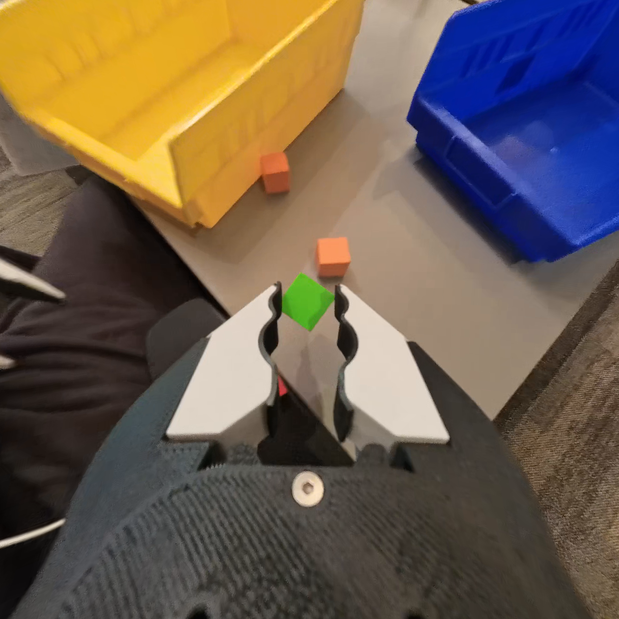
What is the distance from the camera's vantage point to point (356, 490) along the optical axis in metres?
0.050

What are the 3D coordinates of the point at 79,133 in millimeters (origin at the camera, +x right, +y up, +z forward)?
(-206, 158, 233)

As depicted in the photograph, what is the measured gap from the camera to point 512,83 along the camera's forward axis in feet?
1.001

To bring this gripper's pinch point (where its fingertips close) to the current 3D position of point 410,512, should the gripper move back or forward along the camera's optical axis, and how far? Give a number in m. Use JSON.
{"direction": "back", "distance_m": 0.106}

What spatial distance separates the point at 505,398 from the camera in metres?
0.209

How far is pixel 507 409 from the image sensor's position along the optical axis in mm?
819

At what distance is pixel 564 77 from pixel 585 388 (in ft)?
3.079

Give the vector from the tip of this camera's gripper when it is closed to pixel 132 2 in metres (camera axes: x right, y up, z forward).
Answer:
(-0.181, 0.300, 0.113)

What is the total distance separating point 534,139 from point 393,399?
0.404 meters

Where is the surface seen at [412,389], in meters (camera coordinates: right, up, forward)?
(0.030, -0.023, 0.075)

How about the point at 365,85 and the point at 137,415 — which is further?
the point at 365,85

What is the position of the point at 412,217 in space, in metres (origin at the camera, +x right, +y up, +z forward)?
(0.107, 0.095, 0.268)

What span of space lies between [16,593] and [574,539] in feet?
3.778

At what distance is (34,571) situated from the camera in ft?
0.584

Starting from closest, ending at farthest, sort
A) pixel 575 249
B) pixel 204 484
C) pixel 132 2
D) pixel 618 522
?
pixel 204 484
pixel 575 249
pixel 132 2
pixel 618 522

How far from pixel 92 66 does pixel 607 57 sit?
0.590 meters

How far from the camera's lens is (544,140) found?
304mm

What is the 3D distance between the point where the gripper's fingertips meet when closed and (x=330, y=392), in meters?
0.100

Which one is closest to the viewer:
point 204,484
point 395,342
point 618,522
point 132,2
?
point 204,484

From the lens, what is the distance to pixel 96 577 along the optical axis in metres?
0.040

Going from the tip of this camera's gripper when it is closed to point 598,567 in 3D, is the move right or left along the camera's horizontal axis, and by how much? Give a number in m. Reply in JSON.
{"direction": "right", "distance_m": 0.767}

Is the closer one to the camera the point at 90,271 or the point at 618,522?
the point at 90,271

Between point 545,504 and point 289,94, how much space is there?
3.713 ft

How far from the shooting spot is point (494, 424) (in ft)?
2.635

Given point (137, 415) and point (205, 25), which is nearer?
point (137, 415)

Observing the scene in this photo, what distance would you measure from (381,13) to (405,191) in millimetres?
342

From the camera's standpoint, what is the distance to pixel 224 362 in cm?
8.3
